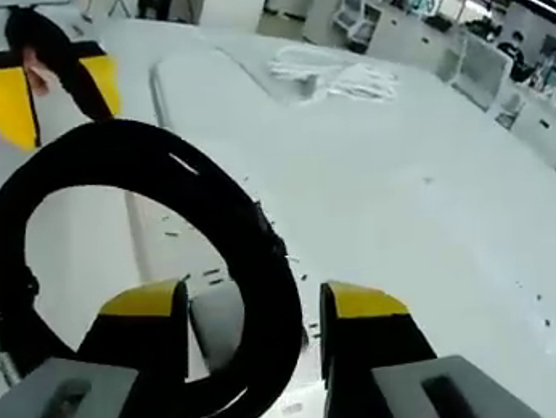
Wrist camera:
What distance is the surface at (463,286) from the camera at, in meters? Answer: Roughly 0.269 meters.
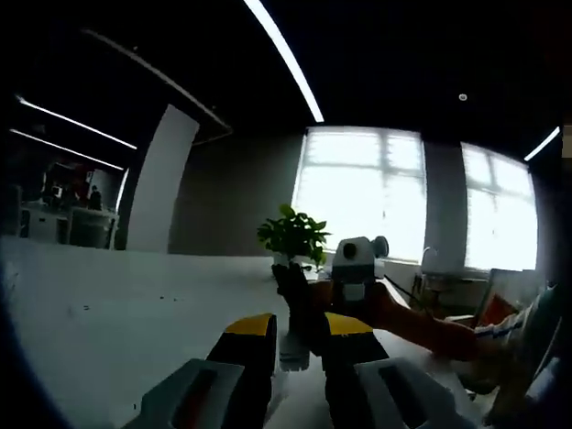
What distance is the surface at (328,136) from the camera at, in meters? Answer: Roughly 2.615 meters.
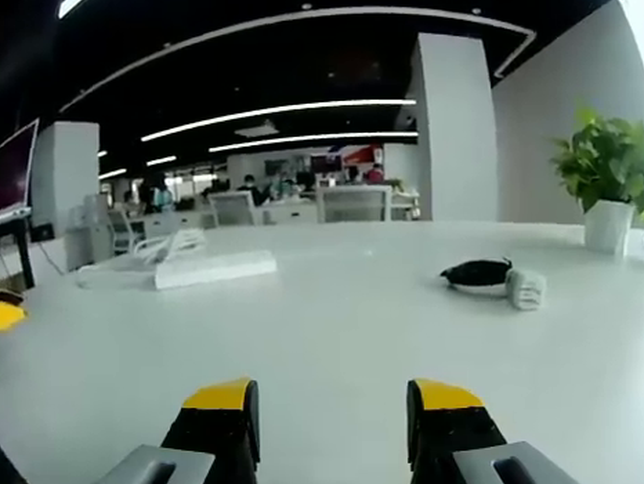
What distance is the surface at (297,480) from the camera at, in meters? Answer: Roughly 0.102 meters.
